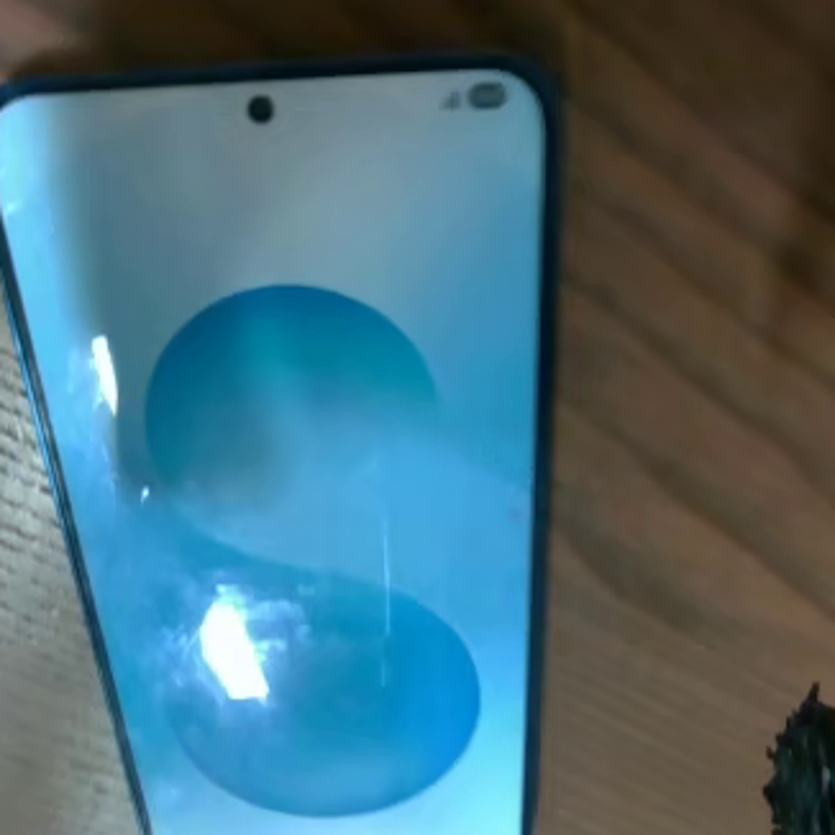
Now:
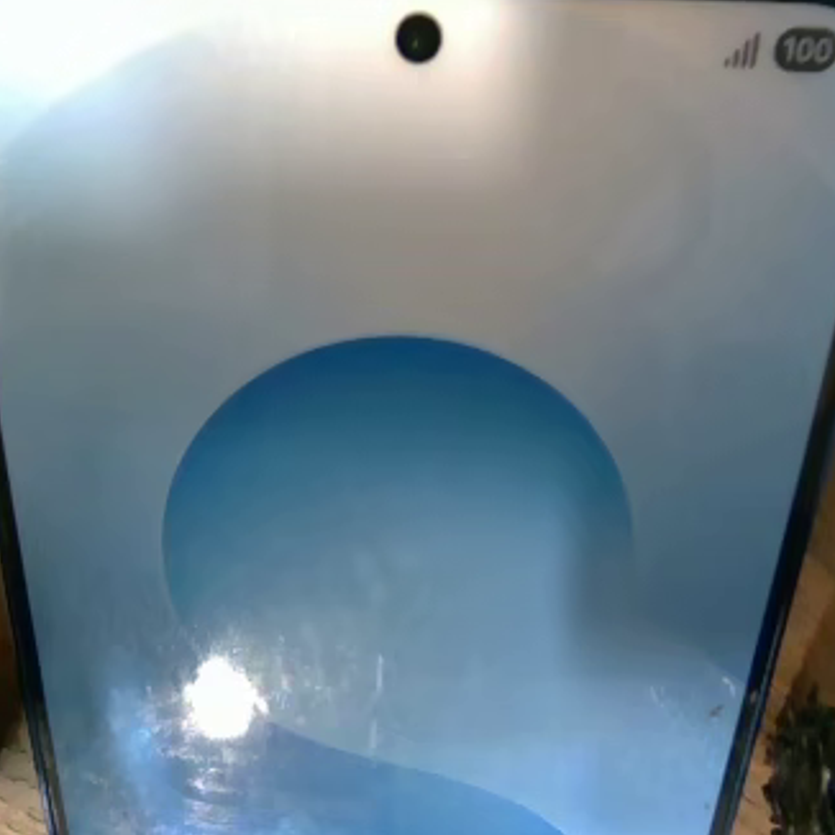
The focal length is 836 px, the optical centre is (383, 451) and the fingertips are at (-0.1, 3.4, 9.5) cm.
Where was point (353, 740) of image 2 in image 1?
[287, 558]
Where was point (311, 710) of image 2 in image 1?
[250, 535]
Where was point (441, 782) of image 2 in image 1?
[349, 582]
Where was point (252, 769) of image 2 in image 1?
[222, 581]
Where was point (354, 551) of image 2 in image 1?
[264, 420]
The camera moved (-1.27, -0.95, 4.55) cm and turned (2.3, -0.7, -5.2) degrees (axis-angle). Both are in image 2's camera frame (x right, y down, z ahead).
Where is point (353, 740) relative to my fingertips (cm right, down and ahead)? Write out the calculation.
In image 1: (287, 558)
Lens distortion: small
With the camera's turn undone = (287, 558) rotated by (-2.3, 0.7, 5.2) degrees = (286, 583)
Disparity in y = 583 - 740 = -157 px
Pixels from centre = 583 - 451 = 132 px
Depth = (focal length * move down - pixels from centre * move ahead) / disparity = (836 * (-0.95) - 132 * 4.55) / (-157) = (-794.2 - 600.6) / (-157) = -1394.8 / (-157) = 8.9 cm
Right of the camera = (x - centre x) * depth / focal length = (353 - 383) * 8.9 / 836 = -0.3 cm
Down from the camera = (y - centre y) * depth / focal length = (740 - 451) * 8.9 / 836 = 3.1 cm
From the fingertips = (right, down, depth) - fingertips = (-0.3, 3.1, 8.9) - (-0.1, 3.4, 9.5) = (-0.2, -0.3, -0.6) cm
Between the fingers? yes
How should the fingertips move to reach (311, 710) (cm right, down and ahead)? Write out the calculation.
In image 1: (250, 535)
Lens distortion: small
With the camera's turn undone = (250, 535) rotated by (-2.3, 0.7, 5.2) degrees = (251, 557)
Disparity in y = 557 - 710 = -153 px
Pixels from centre = 557 - 451 = 106 px
Depth = (focal length * move down - pixels from centre * move ahead) / disparity = (836 * (-0.95) - 106 * 4.55) / (-153) = (-794.2 - 482.3) / (-153) = -1276.5 / (-153) = 8.3 cm
Right of the camera = (x - centre x) * depth / focal length = (311 - 383) * 8.3 / 836 = -0.7 cm
Down from the camera = (y - centre y) * depth / focal length = (710 - 451) * 8.3 / 836 = 2.6 cm
From the fingertips = (right, down, depth) - fingertips = (-0.7, 2.6, 8.3) - (-0.1, 3.4, 9.5) = (-0.6, -0.8, -1.2) cm
Between the fingers? maybe
